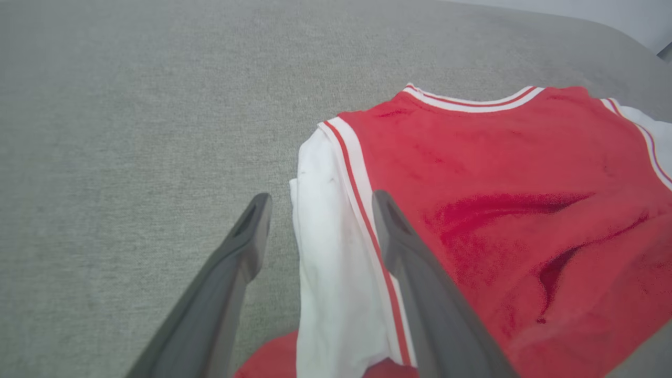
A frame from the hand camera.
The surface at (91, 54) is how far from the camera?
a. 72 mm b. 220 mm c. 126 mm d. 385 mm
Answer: b.
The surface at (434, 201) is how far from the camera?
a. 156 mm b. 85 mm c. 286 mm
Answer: a.
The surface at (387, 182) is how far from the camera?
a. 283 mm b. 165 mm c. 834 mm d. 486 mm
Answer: b.
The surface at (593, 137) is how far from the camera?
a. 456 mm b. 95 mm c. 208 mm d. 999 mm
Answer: c.
